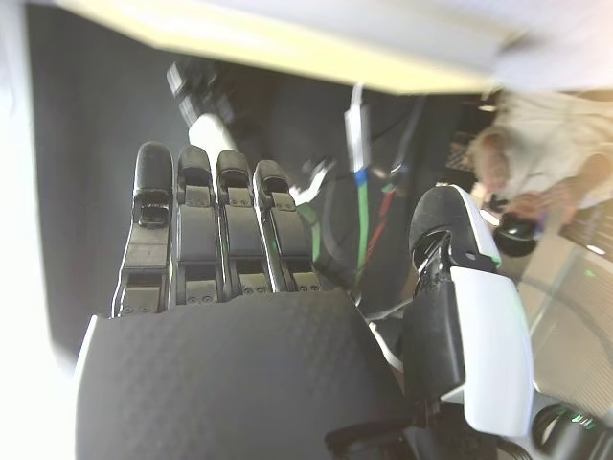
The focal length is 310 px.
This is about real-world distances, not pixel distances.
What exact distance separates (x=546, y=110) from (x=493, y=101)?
0.190 m

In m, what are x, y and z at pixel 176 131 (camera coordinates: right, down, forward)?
(-0.234, -0.206, 0.535)

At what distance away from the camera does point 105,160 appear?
1.734 feet

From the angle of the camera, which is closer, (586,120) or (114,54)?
(114,54)

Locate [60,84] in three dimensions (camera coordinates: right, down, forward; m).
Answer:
(-0.382, -0.252, 0.447)

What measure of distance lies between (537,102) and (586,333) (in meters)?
1.354

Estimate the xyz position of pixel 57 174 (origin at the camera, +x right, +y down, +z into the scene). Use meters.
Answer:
(-0.416, -0.122, 0.488)

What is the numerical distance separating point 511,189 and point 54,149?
1335 mm

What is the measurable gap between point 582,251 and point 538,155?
0.960m

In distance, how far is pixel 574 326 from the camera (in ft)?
5.375

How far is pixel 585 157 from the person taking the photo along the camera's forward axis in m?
0.949

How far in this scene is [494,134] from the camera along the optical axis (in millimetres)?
1050

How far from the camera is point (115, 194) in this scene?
0.561 m

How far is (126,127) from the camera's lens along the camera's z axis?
0.518 meters

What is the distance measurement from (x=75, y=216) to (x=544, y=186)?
4.410 feet

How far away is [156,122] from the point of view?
0.525 m

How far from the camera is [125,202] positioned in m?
0.576

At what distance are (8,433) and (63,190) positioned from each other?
16.62 inches

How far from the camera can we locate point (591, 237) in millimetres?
1546
